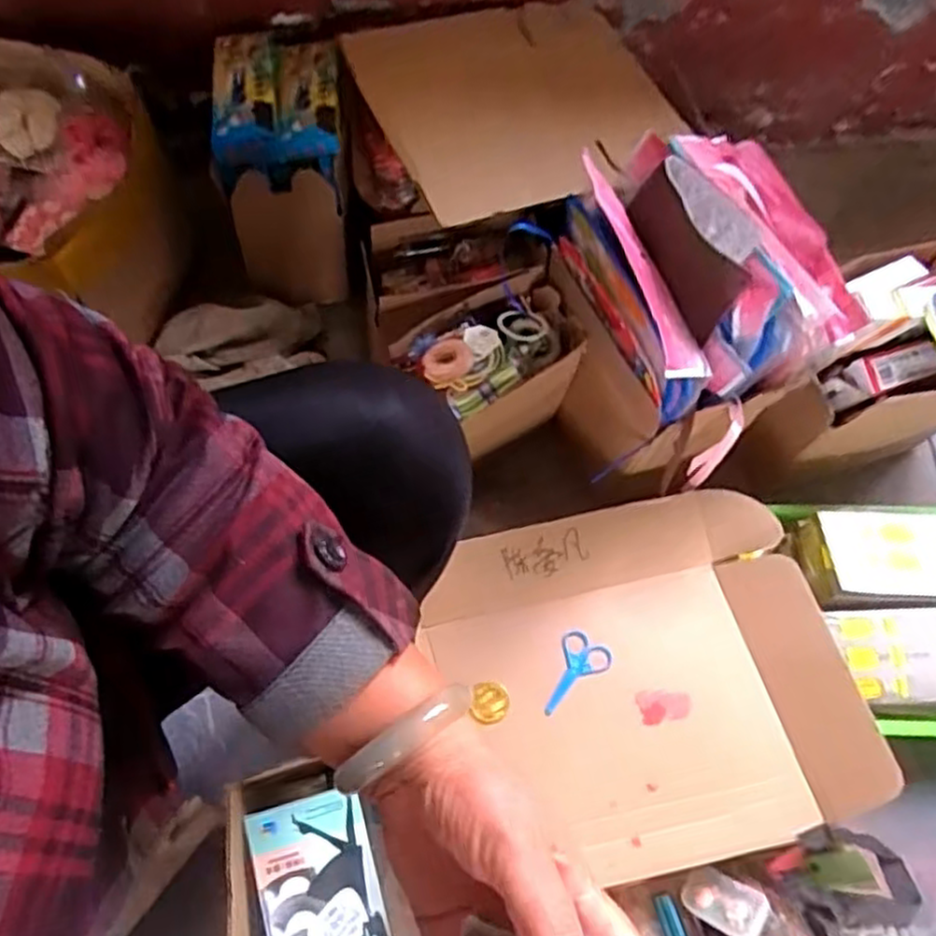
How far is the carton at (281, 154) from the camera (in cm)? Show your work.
Opposite edges: (272, 35), (284, 301)
Physical size ≈ 33.5 cm
Size in pixels = √((284 − 272)² + (301 − 35)²) = 266 px
Focal length ≈ 720 px
Distance from the camera = focal length × physical size / size in pixels = 720 × 33.5 / 266 = 90.7 cm
